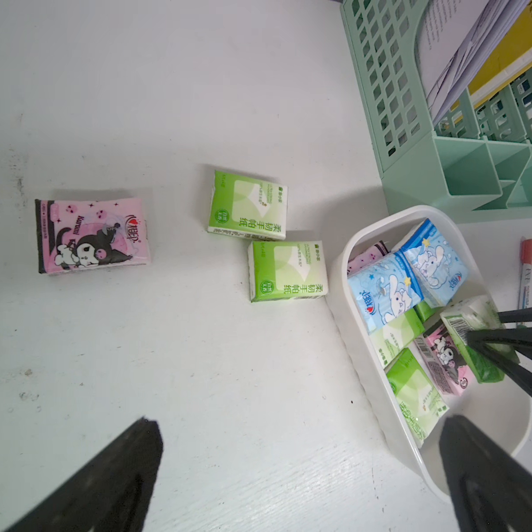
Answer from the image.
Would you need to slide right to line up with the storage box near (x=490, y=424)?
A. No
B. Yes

B

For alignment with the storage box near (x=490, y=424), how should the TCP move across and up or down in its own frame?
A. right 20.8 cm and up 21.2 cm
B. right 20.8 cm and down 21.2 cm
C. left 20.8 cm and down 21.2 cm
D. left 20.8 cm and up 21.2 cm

B

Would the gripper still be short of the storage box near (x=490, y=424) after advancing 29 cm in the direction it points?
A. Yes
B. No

B

